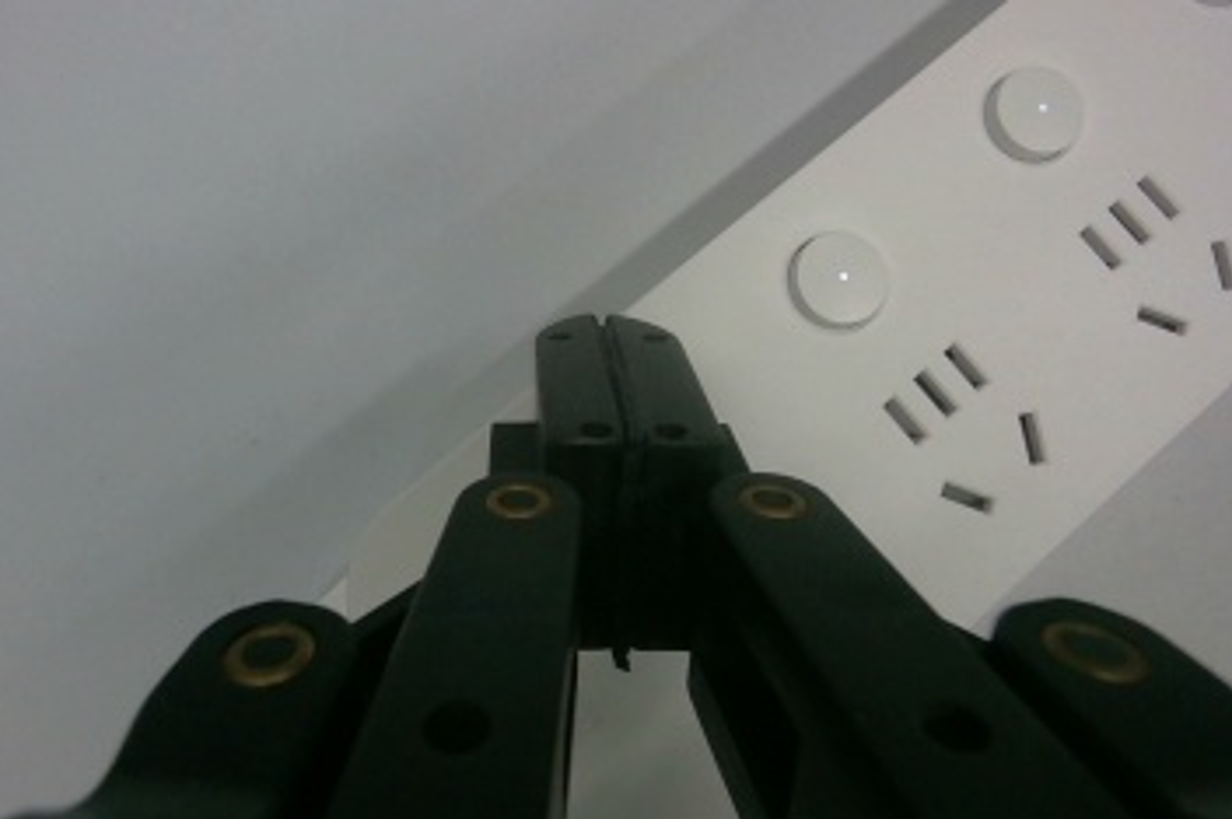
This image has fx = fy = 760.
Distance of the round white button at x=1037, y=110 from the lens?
That's 12.0 cm.
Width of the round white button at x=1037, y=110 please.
My estimate is 1.4 cm.
